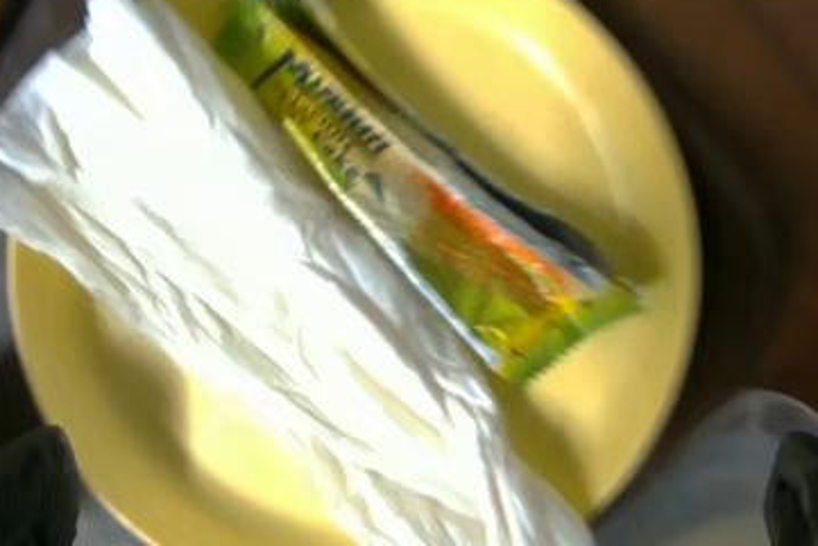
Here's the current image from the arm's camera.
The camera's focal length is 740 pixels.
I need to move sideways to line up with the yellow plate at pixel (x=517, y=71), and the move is 2.9 centimeters right.
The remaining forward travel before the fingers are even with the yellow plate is 13.4 centimeters.
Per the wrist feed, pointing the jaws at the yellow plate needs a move up.
